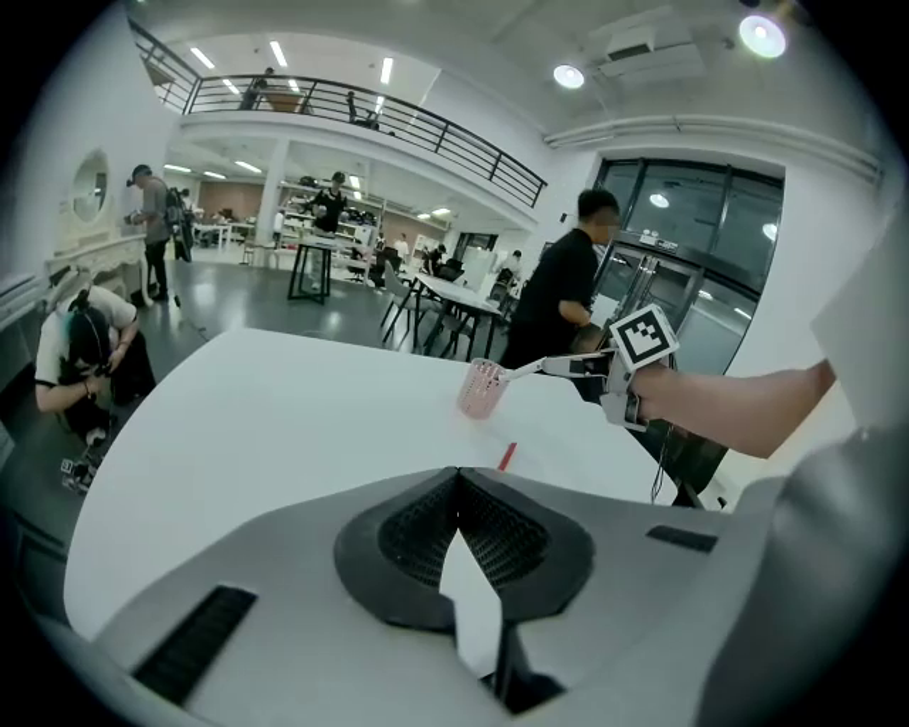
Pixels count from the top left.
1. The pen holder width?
79 mm
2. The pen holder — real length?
128 mm
